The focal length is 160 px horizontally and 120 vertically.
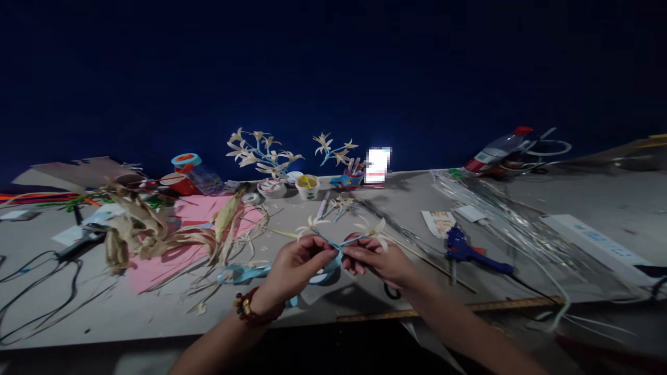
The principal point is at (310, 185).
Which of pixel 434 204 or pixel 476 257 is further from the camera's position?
pixel 434 204

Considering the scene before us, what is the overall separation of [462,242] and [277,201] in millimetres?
509

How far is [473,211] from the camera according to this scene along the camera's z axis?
1.542 feet

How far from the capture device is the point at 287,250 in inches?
9.01

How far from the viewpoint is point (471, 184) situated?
55.4 centimetres

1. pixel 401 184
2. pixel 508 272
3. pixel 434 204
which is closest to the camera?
pixel 508 272

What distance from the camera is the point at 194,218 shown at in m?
0.49

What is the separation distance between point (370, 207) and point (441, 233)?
0.630 feet

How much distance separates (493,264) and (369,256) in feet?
1.18

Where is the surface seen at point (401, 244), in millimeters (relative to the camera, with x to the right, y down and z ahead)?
(231, 198, 413)

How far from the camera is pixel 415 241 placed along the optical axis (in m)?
0.42

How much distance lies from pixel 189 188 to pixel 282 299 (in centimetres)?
55.3

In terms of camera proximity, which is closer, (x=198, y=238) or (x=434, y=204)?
(x=198, y=238)

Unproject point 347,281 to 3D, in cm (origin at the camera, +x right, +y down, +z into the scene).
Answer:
(7.9, 27.3, 34.9)

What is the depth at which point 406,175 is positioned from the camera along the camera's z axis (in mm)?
612

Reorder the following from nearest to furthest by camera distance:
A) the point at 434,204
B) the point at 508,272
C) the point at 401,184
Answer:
the point at 508,272, the point at 434,204, the point at 401,184

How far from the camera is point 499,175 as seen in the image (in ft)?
1.95

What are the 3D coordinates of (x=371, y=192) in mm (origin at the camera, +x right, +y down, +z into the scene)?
(206, 29, 555)

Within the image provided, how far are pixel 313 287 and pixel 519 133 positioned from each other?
752 mm

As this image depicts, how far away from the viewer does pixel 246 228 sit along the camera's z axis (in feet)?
1.50

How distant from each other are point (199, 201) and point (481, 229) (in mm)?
838

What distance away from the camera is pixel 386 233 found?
0.44m

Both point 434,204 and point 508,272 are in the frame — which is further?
point 434,204
